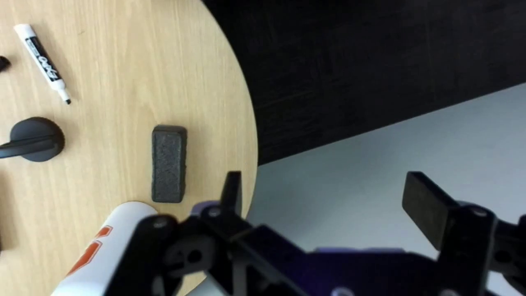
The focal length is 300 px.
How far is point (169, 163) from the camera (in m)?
0.480
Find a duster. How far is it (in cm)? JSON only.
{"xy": [168, 164], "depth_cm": 48.0}
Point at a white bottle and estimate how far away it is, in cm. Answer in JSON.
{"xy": [103, 254], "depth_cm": 39.1}
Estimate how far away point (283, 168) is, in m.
1.225
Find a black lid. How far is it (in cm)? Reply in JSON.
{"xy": [37, 139], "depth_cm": 43.4}
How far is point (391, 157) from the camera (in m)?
1.043
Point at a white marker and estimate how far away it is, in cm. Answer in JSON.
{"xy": [43, 63], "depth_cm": 42.9}
